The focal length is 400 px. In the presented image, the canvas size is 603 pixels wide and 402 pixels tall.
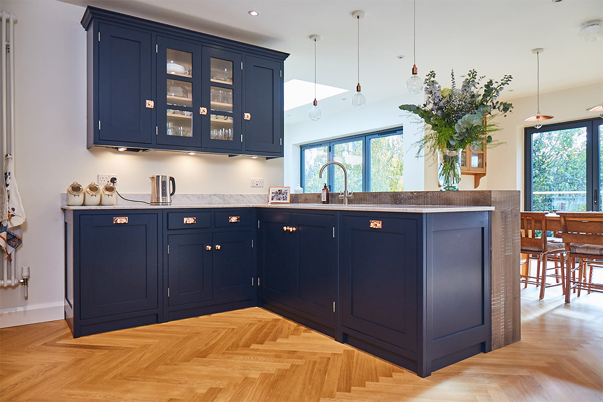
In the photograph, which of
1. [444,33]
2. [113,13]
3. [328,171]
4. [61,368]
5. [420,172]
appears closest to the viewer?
[61,368]

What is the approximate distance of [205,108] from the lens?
137 inches

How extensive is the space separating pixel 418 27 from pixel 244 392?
3342 mm

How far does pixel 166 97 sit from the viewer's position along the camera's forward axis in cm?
333

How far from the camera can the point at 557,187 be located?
19.7 ft

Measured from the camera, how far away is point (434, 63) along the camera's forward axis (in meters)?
4.63

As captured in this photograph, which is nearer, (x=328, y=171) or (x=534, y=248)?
(x=534, y=248)

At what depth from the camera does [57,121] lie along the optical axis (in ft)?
10.4

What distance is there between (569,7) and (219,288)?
12.2ft

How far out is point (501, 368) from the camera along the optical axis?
2.16m

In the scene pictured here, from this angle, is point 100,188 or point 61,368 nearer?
point 61,368

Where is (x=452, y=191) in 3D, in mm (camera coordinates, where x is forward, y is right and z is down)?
(2498, 947, -60)

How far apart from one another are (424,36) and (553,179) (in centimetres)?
367

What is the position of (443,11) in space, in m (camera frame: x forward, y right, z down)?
(3.36, 1.20, -1.60)

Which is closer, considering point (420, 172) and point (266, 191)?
point (266, 191)

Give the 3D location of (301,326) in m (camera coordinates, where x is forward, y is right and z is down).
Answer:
(2.95, 0.00, 0.93)

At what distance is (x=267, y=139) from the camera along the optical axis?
3.86 meters

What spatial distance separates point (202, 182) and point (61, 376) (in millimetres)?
2064

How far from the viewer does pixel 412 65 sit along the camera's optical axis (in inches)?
183

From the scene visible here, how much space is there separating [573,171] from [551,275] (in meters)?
2.67

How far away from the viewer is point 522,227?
404 centimetres

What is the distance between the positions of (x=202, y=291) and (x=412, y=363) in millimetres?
1763

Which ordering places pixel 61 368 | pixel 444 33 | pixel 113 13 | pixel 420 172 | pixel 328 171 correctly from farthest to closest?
pixel 328 171 > pixel 420 172 > pixel 444 33 > pixel 113 13 > pixel 61 368
